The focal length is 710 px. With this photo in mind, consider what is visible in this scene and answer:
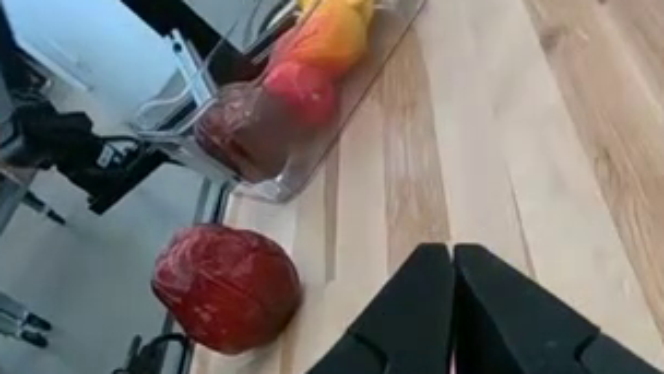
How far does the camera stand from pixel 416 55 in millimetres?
567

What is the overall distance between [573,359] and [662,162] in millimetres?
282

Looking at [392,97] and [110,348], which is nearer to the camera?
[392,97]

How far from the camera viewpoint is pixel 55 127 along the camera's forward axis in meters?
0.86

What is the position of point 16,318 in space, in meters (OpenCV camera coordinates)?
(-1.451, 0.601, 3.420)

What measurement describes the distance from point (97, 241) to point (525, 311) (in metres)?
3.92

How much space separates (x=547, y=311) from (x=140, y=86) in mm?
4600

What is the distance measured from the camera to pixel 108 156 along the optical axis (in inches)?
36.08

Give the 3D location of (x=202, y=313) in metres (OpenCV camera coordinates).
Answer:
(-0.076, 0.075, 0.432)

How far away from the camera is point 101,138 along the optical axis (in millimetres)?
911

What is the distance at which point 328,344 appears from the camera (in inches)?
16.52

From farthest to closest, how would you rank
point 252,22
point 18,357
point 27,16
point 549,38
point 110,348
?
point 27,16 > point 18,357 > point 110,348 > point 252,22 > point 549,38

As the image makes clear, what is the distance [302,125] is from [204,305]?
0.604ft

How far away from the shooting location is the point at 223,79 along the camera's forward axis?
2.553ft

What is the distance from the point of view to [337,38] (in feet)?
1.93

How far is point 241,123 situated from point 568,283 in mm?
289

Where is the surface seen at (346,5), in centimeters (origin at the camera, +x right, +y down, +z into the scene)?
(1.3, -15.6, 60.5)

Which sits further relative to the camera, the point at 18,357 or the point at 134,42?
the point at 134,42

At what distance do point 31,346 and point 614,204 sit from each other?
11.903 feet

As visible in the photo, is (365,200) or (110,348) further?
(110,348)

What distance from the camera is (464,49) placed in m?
0.52

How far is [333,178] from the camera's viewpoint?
1.771ft

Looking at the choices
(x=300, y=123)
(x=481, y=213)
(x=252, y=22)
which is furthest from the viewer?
(x=252, y=22)
